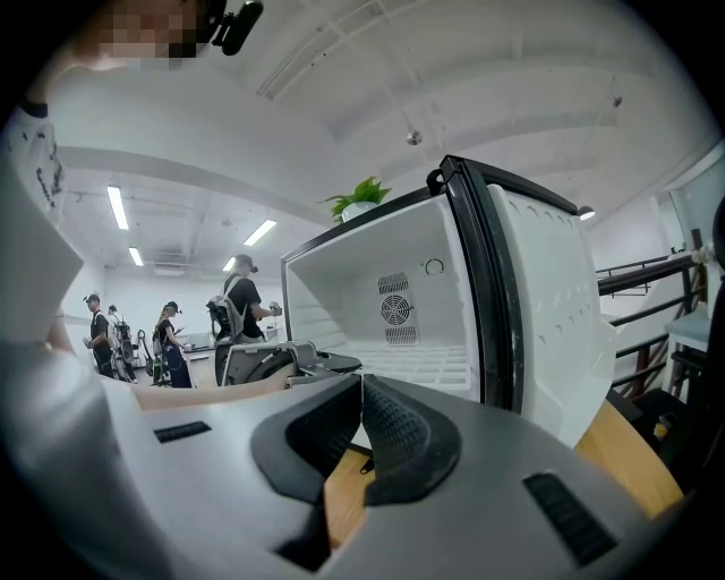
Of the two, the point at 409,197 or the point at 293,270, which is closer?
the point at 409,197

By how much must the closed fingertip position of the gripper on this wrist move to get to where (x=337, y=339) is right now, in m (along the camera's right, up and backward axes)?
(-0.070, -0.095, -0.384)

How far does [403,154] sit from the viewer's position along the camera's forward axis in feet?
7.800

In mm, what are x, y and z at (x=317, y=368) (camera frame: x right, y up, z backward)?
(-51, -90, -180)

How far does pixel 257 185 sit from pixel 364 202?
4.336 feet

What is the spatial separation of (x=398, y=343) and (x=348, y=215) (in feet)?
1.178

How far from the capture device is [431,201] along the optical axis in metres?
0.216

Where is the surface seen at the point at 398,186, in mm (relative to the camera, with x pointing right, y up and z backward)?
(696, 2035, -3044)

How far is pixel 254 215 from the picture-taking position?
2.860 metres

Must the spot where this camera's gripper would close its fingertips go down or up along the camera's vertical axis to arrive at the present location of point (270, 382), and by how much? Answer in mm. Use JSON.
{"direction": "down", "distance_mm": 42}

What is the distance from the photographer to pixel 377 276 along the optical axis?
0.487m

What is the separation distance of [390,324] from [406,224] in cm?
28.0

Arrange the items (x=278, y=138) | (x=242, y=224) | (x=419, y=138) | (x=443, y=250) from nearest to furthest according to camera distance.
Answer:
1. (x=443, y=250)
2. (x=278, y=138)
3. (x=419, y=138)
4. (x=242, y=224)

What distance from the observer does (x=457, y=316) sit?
1.198 ft

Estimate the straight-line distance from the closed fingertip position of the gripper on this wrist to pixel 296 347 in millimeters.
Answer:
104

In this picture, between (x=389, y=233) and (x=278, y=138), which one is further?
(x=278, y=138)

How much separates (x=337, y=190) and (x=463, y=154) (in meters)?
2.454

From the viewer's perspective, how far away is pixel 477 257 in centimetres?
15.7

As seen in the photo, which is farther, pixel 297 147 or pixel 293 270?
pixel 297 147

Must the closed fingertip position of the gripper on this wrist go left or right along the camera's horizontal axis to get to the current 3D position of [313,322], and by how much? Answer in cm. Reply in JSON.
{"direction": "left", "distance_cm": 12.2}

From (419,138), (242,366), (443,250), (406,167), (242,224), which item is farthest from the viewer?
(242,224)

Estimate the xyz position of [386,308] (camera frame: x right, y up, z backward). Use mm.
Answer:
(66, -54, -467)

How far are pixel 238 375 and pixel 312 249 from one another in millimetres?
263

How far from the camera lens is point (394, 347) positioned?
451 millimetres

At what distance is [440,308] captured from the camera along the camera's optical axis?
389 mm

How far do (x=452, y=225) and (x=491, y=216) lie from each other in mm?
60

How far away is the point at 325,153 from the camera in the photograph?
190.8cm
